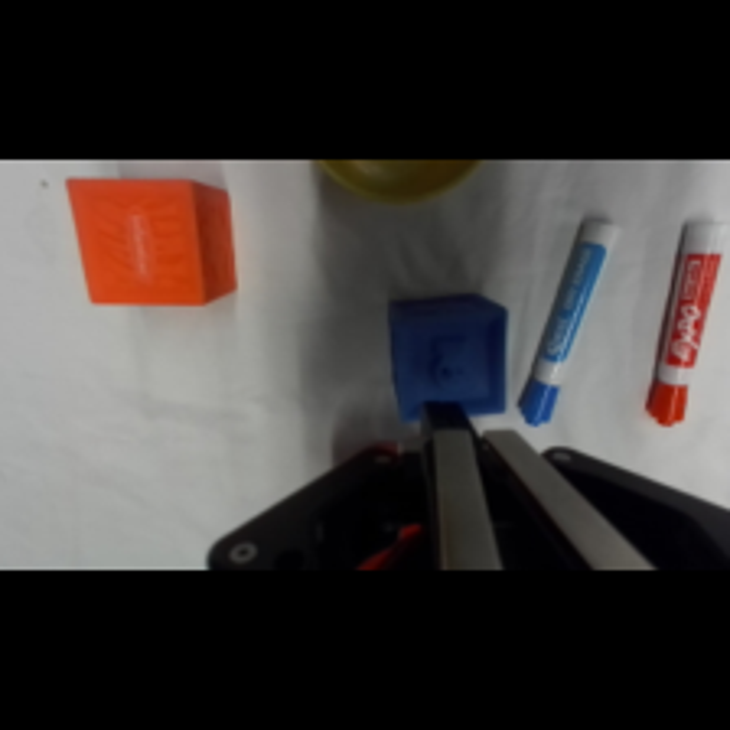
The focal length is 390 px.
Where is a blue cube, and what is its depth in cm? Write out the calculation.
Location: (444, 356)
Edge pixels: (391, 361), (502, 353)
Size in the image = √((502 - 391)² + (361 - 353)²) = 111 px
Physical size ≈ 5.7 cm
Depth = focal length × physical size / size in the image = 390 × 5.7 / 111 = 20.0 cm
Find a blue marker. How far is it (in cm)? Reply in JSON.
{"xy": [565, 321], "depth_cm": 23.9}
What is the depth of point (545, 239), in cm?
23.6
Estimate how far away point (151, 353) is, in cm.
25.4
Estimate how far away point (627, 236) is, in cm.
23.7
